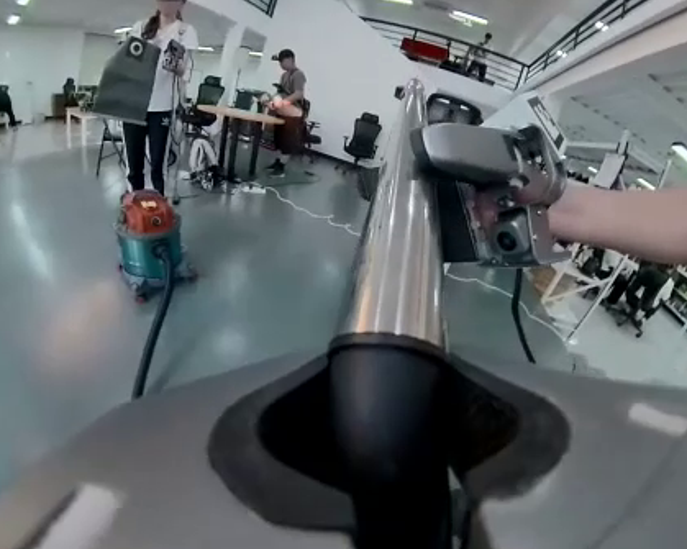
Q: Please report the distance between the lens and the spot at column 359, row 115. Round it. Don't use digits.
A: four hundred seven centimetres
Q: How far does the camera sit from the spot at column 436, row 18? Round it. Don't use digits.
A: four hundred ninety-six centimetres
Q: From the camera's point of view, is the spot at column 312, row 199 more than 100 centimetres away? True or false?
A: true
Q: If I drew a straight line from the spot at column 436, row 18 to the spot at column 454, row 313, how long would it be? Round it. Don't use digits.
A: nine hundred thirty-three centimetres
